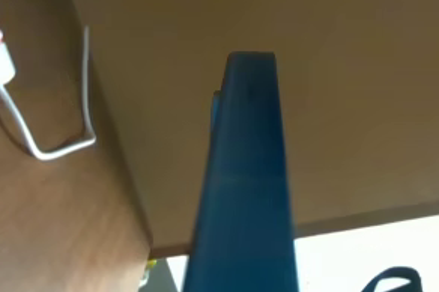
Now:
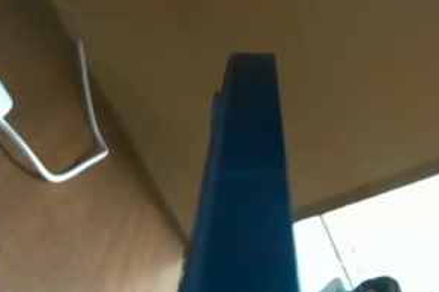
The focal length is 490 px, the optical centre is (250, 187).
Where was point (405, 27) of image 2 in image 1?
[401, 75]
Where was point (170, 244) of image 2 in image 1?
[138, 242]
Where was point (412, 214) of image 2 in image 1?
[371, 257]
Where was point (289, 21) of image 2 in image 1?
[294, 48]
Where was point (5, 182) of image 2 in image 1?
out of view
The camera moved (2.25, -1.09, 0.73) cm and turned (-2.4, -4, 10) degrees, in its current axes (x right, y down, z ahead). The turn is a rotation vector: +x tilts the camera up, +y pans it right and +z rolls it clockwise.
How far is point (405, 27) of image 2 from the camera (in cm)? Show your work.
Same point in image 1: (401, 75)
Lens distortion: small
Corrected for the turn = (401, 75) rotated by (2.4, 4, -10) degrees = (417, 22)
Shift in x = 417 − 405 = 12 px
Pixels from centre = 417 − 250 = 167 px
Depth = (focal length × move right − pixels from centre × move ahead) ÷ shift = (490 × 2.25 − 167 × 0.73) ÷ 12 = (1102.5 − 121.91) ÷ 12 = 980.59 ÷ 12 = 81.7 cm
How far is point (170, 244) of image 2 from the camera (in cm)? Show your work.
Same point in image 1: (138, 242)
Lens distortion: small
Corrected for the turn = (138, 242) rotated by (2.4, 4, -10) degrees = (183, 236)
Shift in x = 183 − 170 = 13 px
Pixels from centre = 183 − 250 = -67 px
Depth = (focal length × move right − pixels from centre × move ahead) ÷ shift = (490 × 2.25 − (-67) × 0.73) ÷ 13 = (1102.5 − (-48.91)) ÷ 13 = 1151.41 ÷ 13 = 88.6 cm
